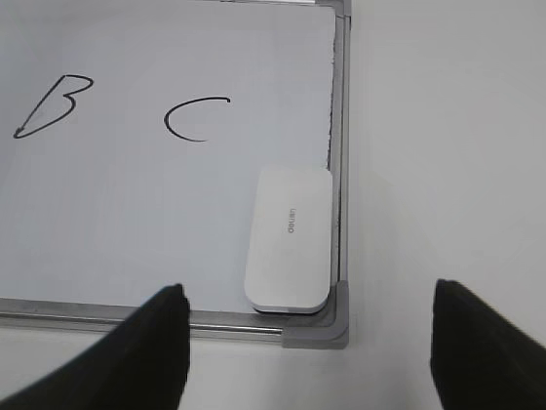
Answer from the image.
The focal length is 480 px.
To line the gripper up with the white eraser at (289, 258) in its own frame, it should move 1.1 centimeters left and 9.7 centimeters down.
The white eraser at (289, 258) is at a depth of 34.4 centimeters.
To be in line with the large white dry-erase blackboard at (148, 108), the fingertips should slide 15.3 centimeters left.
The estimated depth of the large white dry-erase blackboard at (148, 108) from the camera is 47.9 centimeters.
